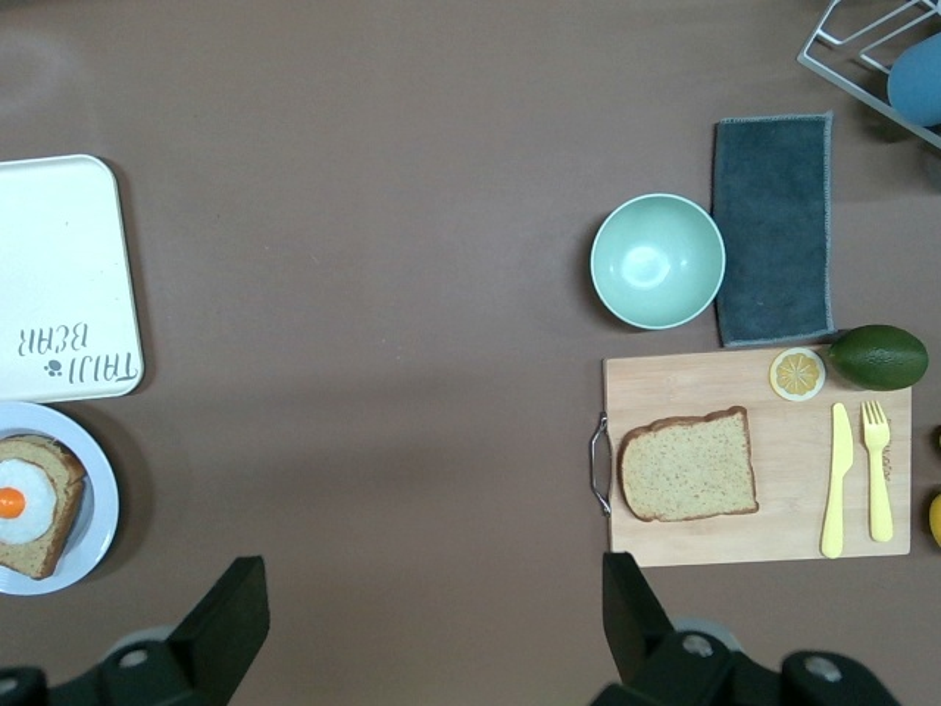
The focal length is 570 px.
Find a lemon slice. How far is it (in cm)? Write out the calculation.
Pixel: (799, 374)
Edges: (771, 374), (825, 374)
Size in pixels = 825 - 771 = 54 px
Physical size ≈ 5.8 cm
Depth = focal length · physical size / size in pixels = 570 · 5.8 / 54 = 61.2 cm
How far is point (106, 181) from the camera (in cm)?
61.8
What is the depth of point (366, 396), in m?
0.635
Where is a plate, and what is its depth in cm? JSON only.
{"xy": [21, 418], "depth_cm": 62.1}
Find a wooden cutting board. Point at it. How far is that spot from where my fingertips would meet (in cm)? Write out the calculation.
Where the fingertips would meet: at (436, 562), depth ≈ 16.4 cm
Wooden cutting board: at (649, 390), depth ≈ 61.5 cm
Forward = object depth - fingertip depth = 61.5 - 16.4 = 45.1 cm
Right of the fingertips ≈ 20.0 cm
Down from the fingertips ≈ -2.1 cm
Total distance = √(forward² + right² + down²) = √(45.1² + 20.0² + (-2.1)²) = 49.4 cm
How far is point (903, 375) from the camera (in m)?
0.549
